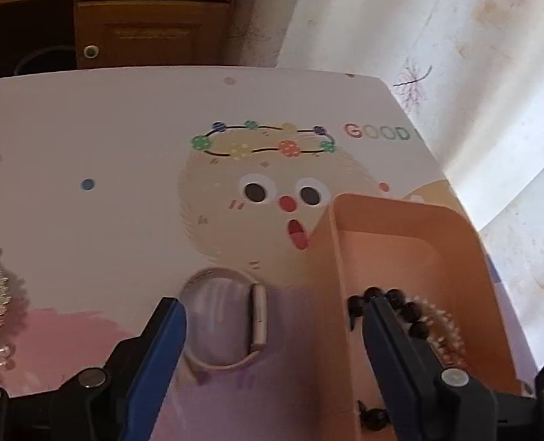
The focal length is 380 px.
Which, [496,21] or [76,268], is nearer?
[76,268]

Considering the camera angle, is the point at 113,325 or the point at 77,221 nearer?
the point at 113,325

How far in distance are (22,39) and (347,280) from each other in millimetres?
859

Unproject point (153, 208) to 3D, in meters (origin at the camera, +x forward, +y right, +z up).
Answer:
(0.262, -0.086, 0.009)

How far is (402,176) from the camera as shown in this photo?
0.352 m

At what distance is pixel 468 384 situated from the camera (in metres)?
0.069

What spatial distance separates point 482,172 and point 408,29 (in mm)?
208

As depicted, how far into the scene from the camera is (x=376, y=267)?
0.938 ft

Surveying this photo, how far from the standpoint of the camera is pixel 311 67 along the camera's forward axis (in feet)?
1.654

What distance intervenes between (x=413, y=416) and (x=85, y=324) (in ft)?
0.653

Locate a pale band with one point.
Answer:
[224, 324]

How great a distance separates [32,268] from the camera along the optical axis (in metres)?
0.210

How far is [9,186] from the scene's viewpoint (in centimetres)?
23.4

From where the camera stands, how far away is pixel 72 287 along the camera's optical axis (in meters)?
0.212

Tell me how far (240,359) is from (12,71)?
2.945ft

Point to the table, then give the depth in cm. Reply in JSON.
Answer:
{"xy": [72, 159], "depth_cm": 26.4}

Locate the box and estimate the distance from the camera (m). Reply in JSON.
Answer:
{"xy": [340, 342], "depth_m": 0.202}

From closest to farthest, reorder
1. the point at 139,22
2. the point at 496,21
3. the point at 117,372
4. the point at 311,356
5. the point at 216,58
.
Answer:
the point at 117,372 → the point at 311,356 → the point at 496,21 → the point at 139,22 → the point at 216,58

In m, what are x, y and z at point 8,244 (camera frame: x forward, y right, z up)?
(0.212, -0.183, -0.019)

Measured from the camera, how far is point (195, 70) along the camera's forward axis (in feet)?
1.184
